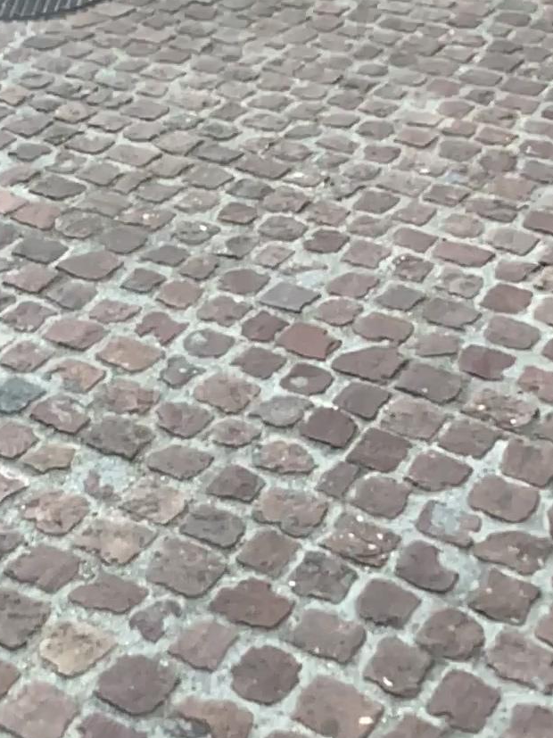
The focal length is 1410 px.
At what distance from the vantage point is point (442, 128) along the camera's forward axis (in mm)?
3347

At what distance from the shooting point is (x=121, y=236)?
2.83 metres

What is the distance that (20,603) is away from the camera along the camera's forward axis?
6.41 feet

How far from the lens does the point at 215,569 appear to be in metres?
2.04

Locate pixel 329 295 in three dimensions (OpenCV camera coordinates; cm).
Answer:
(10, -14, 268)

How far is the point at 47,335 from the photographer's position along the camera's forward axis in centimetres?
252

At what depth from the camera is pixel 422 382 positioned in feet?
8.09

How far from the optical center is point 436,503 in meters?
2.20

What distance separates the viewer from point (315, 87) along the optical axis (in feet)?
11.6

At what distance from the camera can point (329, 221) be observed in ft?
9.60
